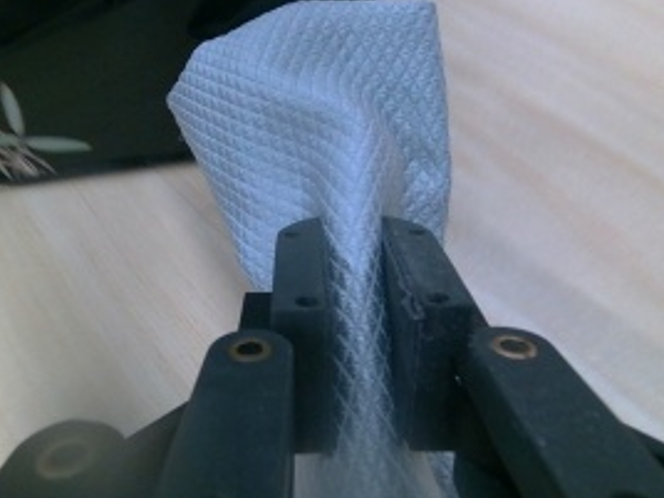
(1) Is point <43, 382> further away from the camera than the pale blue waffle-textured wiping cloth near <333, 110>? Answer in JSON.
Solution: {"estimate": true}
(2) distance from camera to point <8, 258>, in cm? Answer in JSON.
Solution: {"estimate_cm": 17.7}
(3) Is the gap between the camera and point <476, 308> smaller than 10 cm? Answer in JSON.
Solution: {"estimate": true}
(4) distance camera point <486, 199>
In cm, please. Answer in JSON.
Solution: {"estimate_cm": 16.4}
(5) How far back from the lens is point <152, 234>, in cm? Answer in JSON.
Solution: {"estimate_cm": 17.3}
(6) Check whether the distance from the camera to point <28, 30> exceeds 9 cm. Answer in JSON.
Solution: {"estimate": true}
